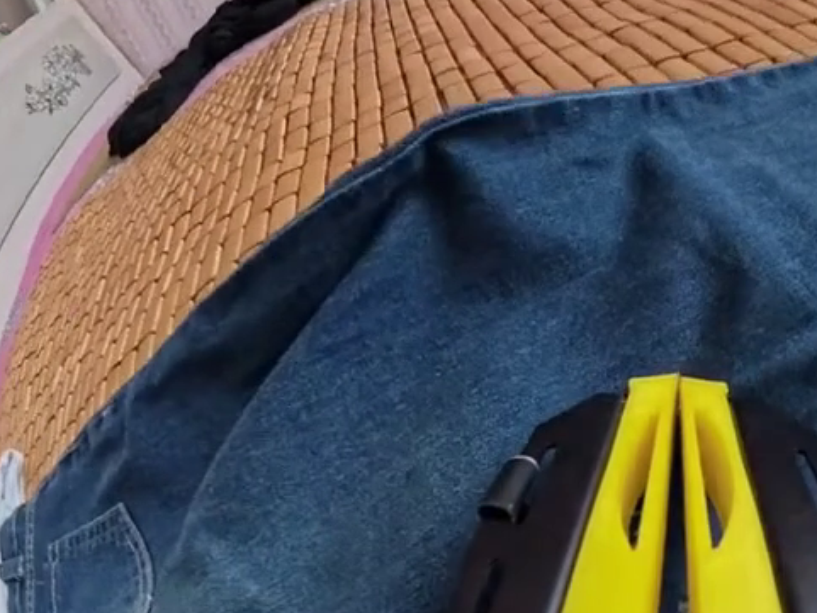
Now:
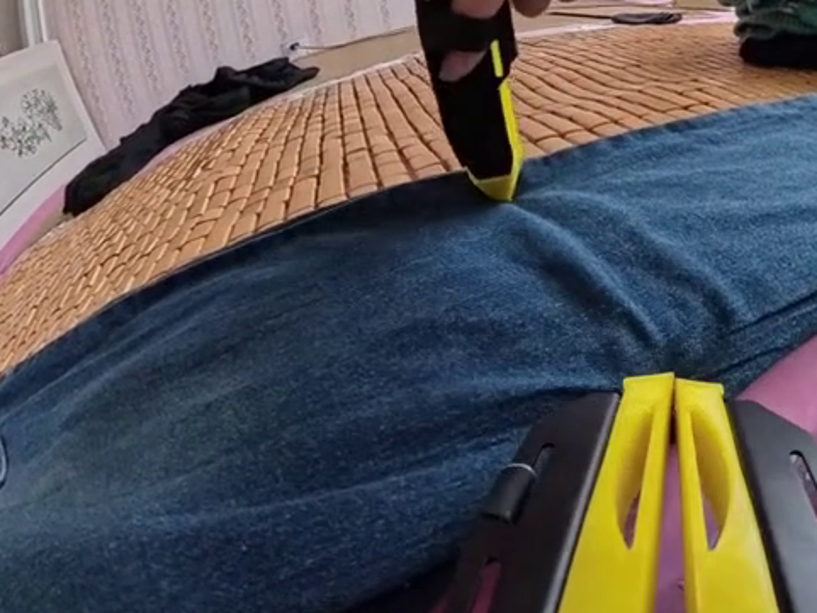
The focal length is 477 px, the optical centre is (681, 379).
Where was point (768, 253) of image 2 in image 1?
out of view
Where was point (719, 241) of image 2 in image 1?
out of view
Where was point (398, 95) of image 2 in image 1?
out of view
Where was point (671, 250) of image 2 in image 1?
out of view
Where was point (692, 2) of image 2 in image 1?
out of view
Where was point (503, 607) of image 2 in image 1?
on the gripper
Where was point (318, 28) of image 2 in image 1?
out of view
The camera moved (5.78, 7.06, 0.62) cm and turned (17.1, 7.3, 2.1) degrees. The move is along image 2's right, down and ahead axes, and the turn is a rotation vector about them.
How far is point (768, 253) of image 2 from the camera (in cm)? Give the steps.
Same point in image 1: out of view, so can't triangulate
Depth ≈ 25.0 cm
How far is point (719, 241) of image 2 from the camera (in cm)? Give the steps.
Same point in image 1: out of view, so can't triangulate
Depth ≈ 25.0 cm
